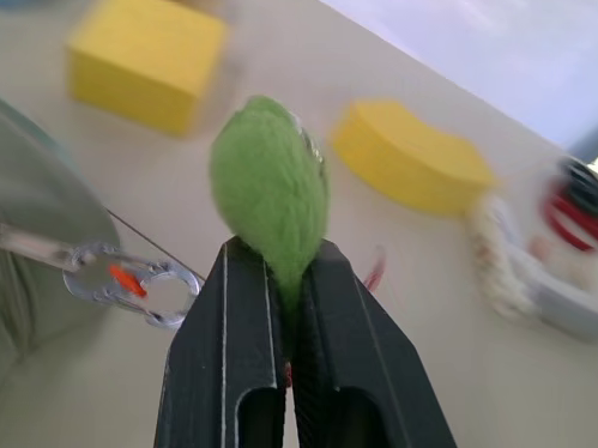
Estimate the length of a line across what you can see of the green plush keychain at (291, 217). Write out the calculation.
Actual size ≈ 1.6 cm
Edges: (243, 240), (328, 201)
Size in the image = sqrt((328 - 243)^2 + (240 - 201)^2) = 94 px
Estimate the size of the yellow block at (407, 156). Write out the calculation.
Actual size ≈ 13.7 cm
Edges: (342, 121), (477, 195)
Size in the image = sqrt((477 - 342)^2 + (195 - 121)^2) = 154 px
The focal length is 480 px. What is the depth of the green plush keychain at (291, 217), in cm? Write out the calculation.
Distance from the camera = focal length * actual size / size in the image = 480 * 1.6 / 94 = 8.2 cm
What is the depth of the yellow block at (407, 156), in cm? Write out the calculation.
Distance from the camera = focal length * actual size / size in the image = 480 * 13.7 / 154 = 42.7 cm
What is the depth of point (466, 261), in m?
0.405
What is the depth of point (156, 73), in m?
0.350
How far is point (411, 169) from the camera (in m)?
0.402
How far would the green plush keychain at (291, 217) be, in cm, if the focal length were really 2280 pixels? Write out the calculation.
Distance from the camera = focal length * actual size / size in the image = 2280 * 1.6 / 94 = 38.8 cm
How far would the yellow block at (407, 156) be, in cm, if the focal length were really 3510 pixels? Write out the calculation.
Distance from the camera = focal length * actual size / size in the image = 3510 * 13.7 / 154 = 312.3 cm
